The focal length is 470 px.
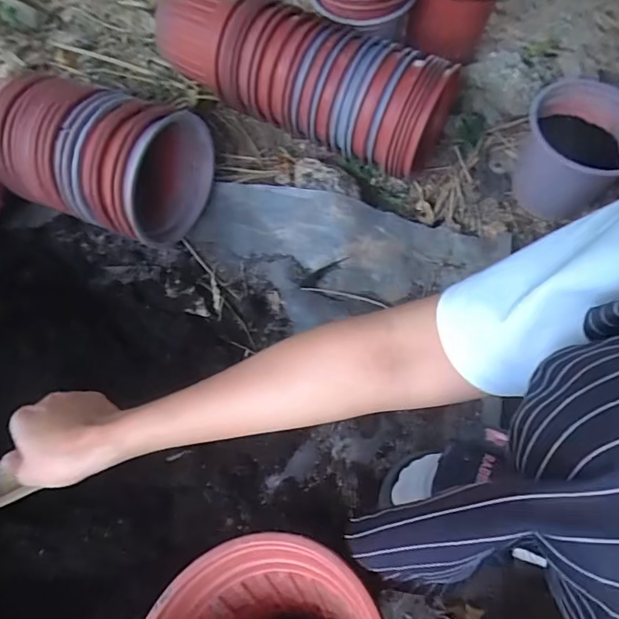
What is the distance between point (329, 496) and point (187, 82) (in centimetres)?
73.3

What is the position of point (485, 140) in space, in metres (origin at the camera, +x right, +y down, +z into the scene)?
(0.303, -0.292, 0.796)

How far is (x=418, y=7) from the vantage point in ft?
2.364

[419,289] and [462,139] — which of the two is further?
[462,139]

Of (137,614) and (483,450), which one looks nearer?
(137,614)

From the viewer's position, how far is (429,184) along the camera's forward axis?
762 mm

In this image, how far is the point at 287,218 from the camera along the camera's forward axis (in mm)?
697

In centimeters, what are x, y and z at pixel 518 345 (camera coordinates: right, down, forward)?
(11.1, 1.9, 24.8)

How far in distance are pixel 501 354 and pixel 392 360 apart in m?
0.077

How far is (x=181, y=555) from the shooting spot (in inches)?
18.27

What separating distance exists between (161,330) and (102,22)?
0.723 metres

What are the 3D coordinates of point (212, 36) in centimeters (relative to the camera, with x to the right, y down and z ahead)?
(-14.9, -42.0, 70.7)

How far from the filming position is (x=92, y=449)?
0.362 metres

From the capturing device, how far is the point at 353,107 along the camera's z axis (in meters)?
0.691

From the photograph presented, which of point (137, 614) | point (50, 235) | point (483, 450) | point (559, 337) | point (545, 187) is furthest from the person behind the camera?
point (545, 187)

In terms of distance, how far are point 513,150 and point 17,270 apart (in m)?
0.775

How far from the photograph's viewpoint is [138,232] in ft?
2.004

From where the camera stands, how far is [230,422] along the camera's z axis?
35.7 cm

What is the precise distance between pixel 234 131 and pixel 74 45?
0.375 metres

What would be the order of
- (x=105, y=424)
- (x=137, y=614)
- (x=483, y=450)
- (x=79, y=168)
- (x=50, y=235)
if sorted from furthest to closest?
(x=50, y=235), (x=79, y=168), (x=483, y=450), (x=137, y=614), (x=105, y=424)

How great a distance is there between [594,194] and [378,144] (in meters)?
0.355

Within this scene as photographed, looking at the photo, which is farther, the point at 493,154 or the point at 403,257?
the point at 493,154

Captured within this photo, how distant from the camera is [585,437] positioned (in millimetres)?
204
